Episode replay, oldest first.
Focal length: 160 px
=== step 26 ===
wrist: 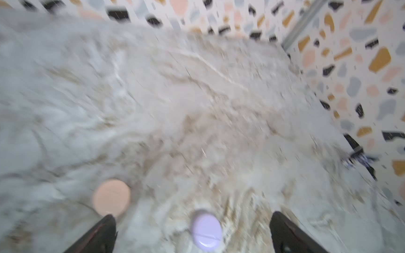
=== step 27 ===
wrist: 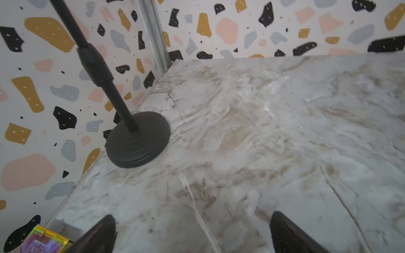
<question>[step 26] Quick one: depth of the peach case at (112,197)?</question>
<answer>0.219 m</answer>
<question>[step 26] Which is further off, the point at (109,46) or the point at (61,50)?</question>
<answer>The point at (109,46)</answer>
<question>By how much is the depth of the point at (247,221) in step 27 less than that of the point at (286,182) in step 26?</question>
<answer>0.191 m</answer>
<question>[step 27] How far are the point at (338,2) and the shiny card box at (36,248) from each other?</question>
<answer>0.609 m</answer>
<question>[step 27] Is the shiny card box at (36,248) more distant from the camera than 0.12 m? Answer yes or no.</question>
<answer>Yes</answer>
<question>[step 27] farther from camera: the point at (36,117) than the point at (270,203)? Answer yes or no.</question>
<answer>Yes</answer>
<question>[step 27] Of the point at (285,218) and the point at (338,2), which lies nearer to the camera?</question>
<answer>The point at (285,218)</answer>
